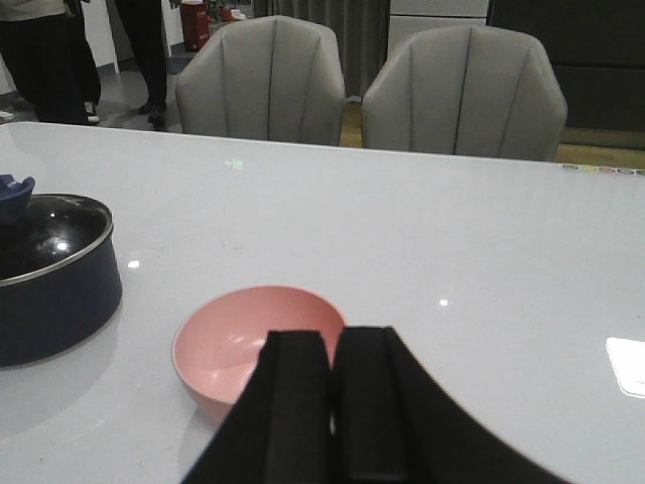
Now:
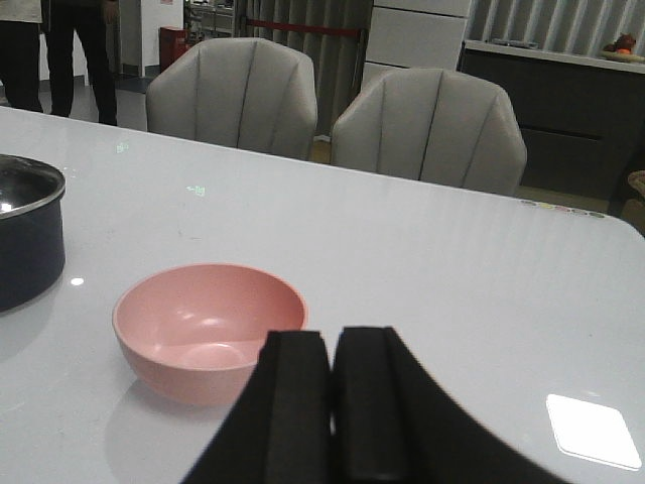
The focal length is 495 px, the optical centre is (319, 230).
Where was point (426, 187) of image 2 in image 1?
[462, 161]
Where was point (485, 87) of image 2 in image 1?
[517, 40]
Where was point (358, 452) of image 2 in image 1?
on the gripper
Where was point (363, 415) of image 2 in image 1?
on the gripper
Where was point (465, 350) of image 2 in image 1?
[508, 345]
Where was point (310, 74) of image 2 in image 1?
[334, 46]
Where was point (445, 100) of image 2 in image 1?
[476, 59]
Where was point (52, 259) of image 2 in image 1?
[111, 292]
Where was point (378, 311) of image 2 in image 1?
[419, 310]
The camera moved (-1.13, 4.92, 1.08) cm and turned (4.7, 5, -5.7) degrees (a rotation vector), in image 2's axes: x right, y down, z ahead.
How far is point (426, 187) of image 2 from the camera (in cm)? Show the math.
Same point in image 1: (462, 161)
Lens distortion: small
Corrected for the turn = (462, 161) rotated by (-4.7, -5, 5.7) degrees = (419, 215)
Shift in y = 215 - 187 = 28 px
Pixels from centre = 215 - 230 = -15 px
Depth = (focal length * move down - pixels from centre * move ahead) / shift = (495 * 4.92 - (-15) * 1.08) / 28 = (2435.4 - (-16.2)) / 28 = 2451.6 / 28 = 87.6 cm
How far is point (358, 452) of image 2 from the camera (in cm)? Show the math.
Same point in image 1: it moves with the camera, so can't triangulate
Depth by eye ~ 7.9 cm
